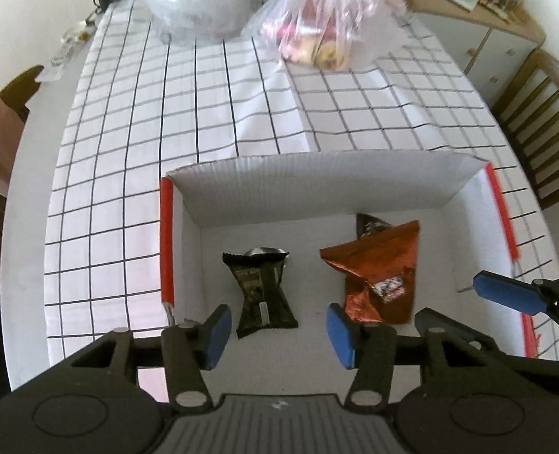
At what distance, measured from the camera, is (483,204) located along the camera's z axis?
22.7 cm

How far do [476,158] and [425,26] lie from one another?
521 millimetres

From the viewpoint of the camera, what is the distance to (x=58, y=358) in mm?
240

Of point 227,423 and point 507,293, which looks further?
point 507,293

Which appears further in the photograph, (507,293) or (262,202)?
(262,202)

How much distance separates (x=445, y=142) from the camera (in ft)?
1.133

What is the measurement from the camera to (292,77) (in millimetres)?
379

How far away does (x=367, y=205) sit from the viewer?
28.5 centimetres

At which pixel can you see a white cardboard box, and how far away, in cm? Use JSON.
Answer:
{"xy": [322, 178], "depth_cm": 23.3}

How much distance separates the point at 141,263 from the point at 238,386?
6.17 inches

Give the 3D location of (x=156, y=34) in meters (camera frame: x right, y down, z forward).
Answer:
(-0.223, -0.354, 0.427)

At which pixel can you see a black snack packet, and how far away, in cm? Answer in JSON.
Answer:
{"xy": [261, 289], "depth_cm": 24.3}

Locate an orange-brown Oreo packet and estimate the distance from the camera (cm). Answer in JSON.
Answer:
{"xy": [378, 269], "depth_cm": 22.7}

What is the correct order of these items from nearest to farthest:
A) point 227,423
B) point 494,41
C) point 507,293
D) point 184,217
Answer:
point 227,423 → point 507,293 → point 184,217 → point 494,41

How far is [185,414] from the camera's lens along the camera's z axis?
0.053 meters

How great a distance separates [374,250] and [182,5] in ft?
1.393

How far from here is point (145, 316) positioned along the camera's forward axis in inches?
10.39

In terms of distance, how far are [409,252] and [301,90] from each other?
0.261m

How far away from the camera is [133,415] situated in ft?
0.157

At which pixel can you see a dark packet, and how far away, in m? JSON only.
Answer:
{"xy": [370, 224], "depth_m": 0.293}

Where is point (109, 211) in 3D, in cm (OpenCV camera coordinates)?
(-19.5, -2.0, 30.3)
